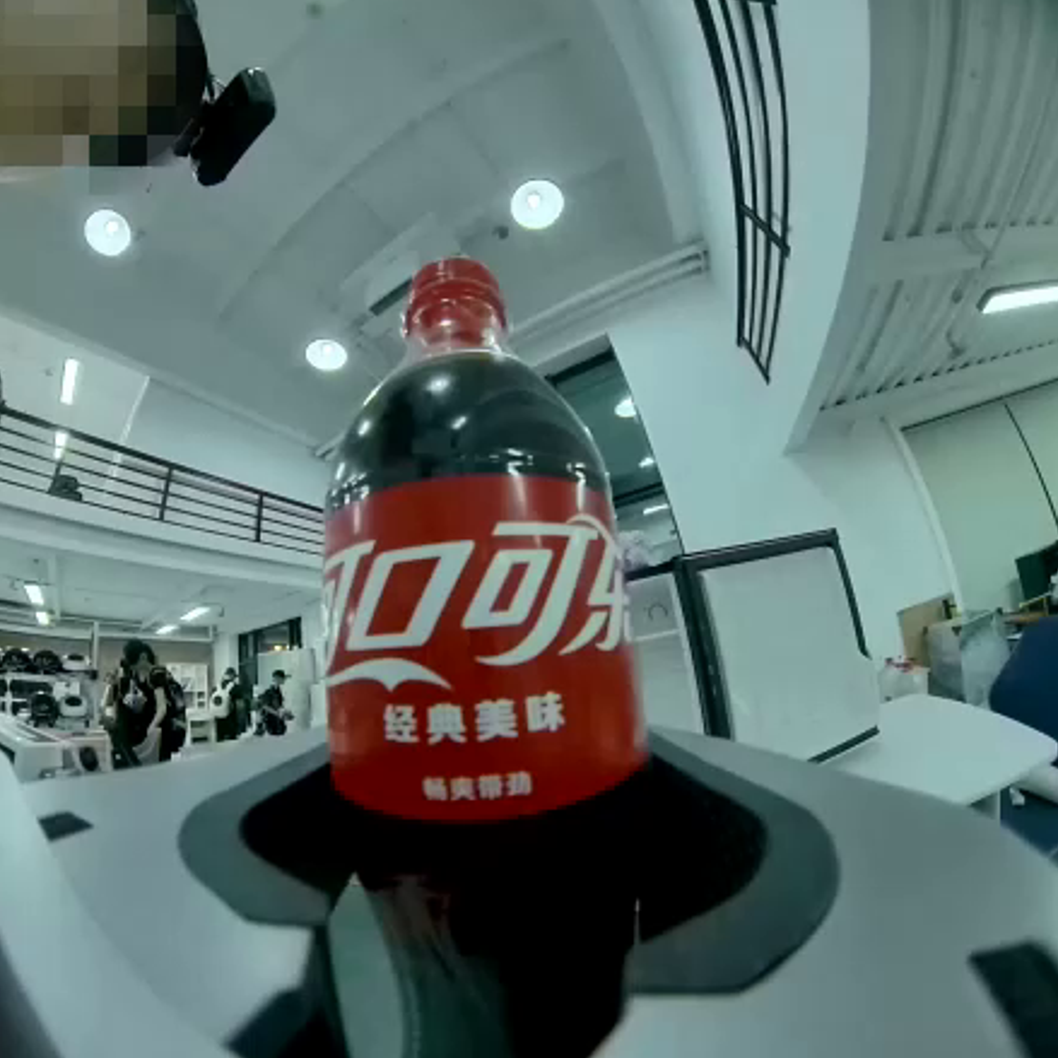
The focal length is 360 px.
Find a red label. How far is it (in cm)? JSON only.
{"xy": [480, 656], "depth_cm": 6.5}
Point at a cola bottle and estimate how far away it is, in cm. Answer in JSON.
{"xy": [485, 714], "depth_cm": 6.3}
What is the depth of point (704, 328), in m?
3.244
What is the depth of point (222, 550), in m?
3.769
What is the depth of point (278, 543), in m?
4.575
